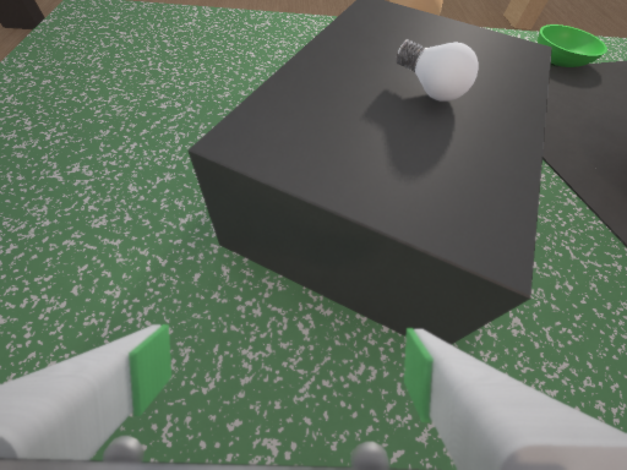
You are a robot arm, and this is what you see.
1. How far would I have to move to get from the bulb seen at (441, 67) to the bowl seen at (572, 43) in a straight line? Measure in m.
Approximately 0.424m
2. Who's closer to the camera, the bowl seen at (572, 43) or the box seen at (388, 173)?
The box
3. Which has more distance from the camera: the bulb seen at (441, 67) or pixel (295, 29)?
Pixel (295, 29)
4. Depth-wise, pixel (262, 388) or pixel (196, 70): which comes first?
Pixel (262, 388)
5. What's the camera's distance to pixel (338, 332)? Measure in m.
Approximately 0.194m
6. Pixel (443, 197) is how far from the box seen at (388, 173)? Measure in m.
Approximately 0.028m
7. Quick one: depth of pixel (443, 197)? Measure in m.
Approximately 0.143m
